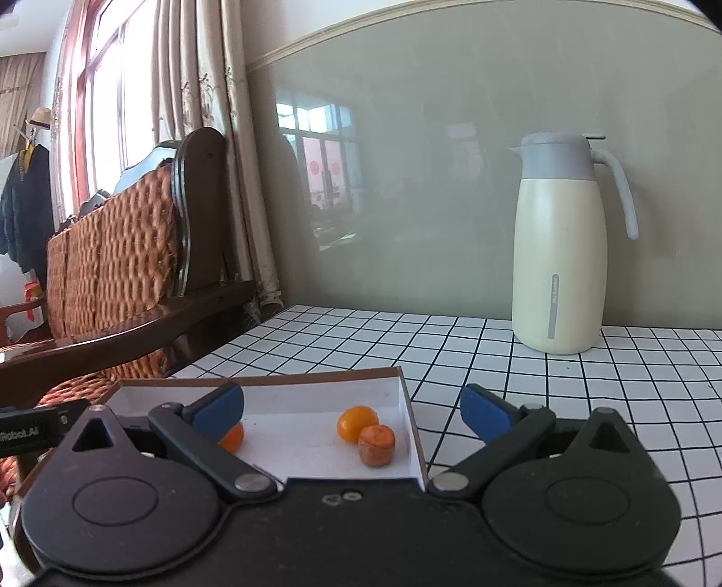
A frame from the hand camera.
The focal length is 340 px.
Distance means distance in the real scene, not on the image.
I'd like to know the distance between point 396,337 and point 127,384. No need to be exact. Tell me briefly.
My estimate is 37 centimeters.

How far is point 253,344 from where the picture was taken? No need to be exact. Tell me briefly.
It's 52 centimeters away.

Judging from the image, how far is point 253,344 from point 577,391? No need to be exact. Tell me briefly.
Close to 45 centimeters.

